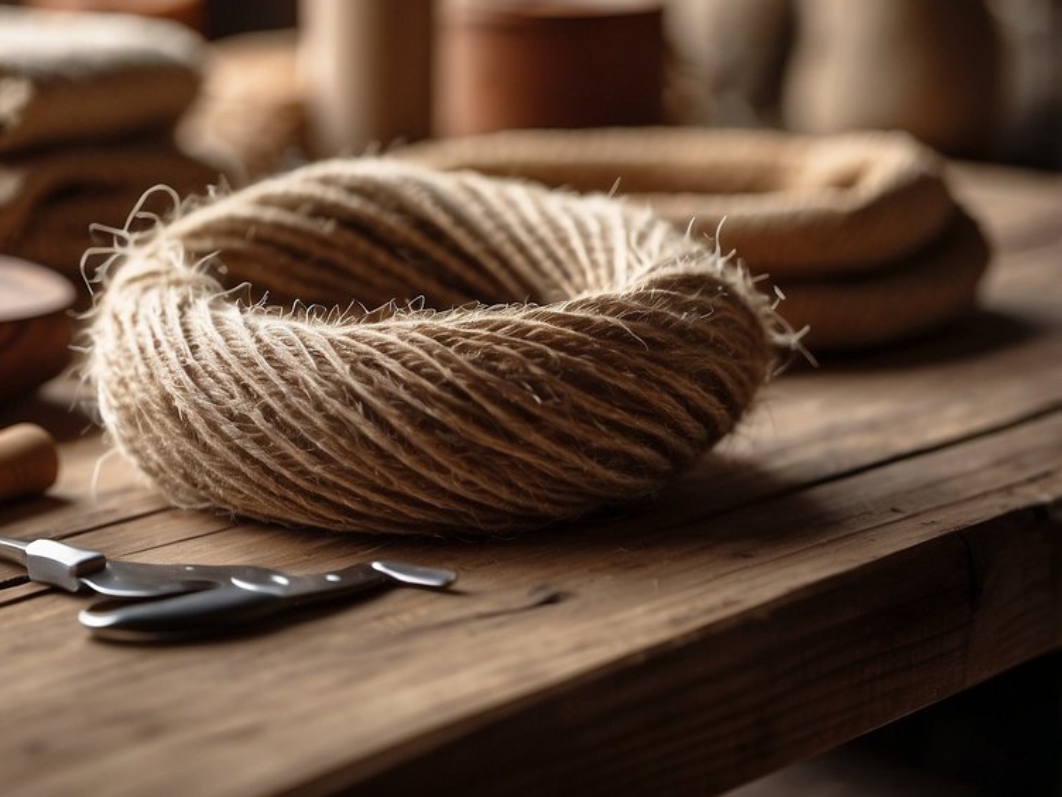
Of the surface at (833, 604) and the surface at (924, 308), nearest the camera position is the surface at (833, 604).
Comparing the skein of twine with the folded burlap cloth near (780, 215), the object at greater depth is the folded burlap cloth.
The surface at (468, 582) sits 73.3 cm from the camera.
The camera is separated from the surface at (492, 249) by 84.0 cm.
